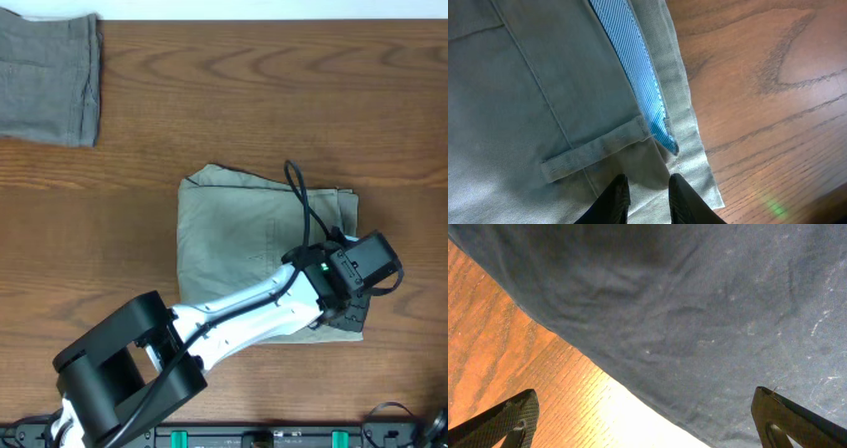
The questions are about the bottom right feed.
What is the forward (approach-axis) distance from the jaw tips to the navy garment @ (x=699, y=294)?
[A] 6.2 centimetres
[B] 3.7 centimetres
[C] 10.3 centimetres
[C]
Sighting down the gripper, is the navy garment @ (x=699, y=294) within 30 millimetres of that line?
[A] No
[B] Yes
[A]
